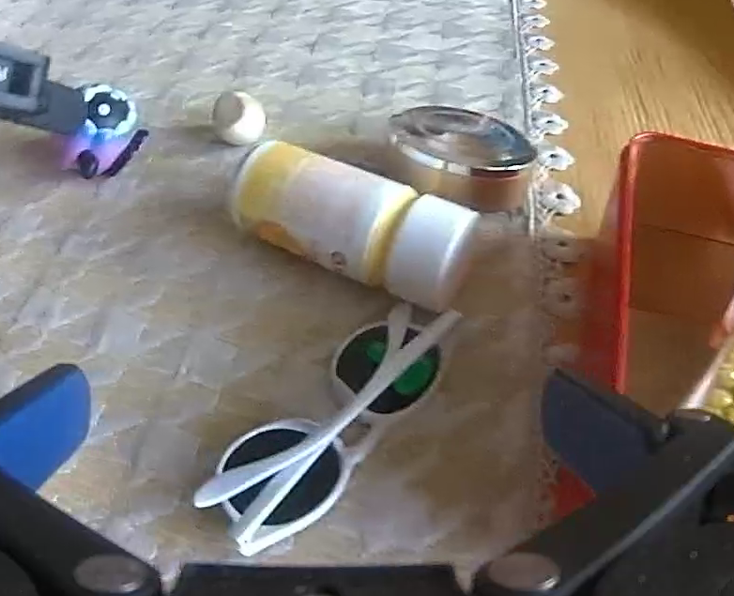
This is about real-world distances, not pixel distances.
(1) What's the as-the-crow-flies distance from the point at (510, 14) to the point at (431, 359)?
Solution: I'd say 33.4cm.
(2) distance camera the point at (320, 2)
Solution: Estimated at 50.6cm.
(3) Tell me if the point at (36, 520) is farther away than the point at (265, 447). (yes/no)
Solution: no
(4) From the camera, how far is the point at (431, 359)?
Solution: Roughly 27.3cm.
